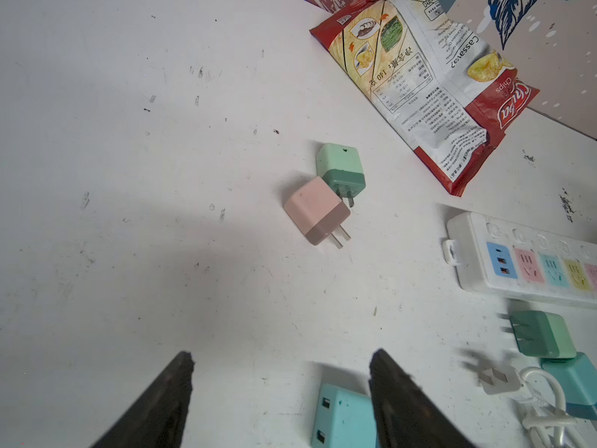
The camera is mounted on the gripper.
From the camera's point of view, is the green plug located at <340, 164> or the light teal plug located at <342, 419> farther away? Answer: the green plug
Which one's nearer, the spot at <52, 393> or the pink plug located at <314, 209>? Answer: the spot at <52, 393>
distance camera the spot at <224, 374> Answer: 17.2 cm
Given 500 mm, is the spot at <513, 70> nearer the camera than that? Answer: yes
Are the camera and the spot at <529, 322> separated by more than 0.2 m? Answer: yes
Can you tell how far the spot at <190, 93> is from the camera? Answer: 24.2 cm
